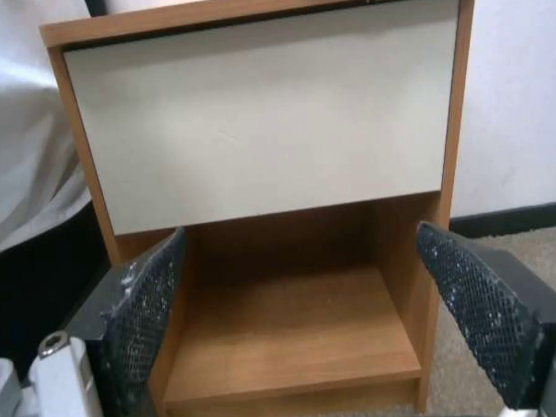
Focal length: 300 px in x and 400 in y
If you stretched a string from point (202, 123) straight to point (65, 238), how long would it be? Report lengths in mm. 242 millimetres.
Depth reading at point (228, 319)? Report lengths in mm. 540 millimetres.
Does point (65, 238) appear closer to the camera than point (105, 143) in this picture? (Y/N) N.
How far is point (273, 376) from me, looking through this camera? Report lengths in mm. 451 millimetres.
